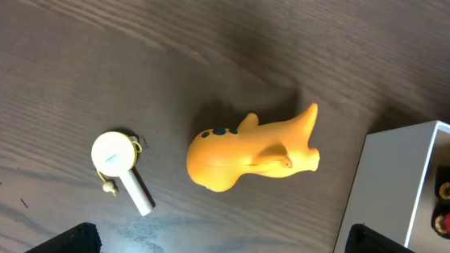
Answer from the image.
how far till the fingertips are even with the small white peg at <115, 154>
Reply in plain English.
Still 186 millimetres.
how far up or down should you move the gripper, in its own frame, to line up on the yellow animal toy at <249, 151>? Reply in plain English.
You'd move 46 millimetres down.
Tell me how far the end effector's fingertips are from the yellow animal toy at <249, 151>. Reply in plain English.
About 166 millimetres straight-line.
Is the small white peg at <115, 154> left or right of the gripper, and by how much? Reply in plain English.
Estimate: 115 millimetres left.
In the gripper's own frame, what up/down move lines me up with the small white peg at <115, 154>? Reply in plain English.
You'd move 65 millimetres down.
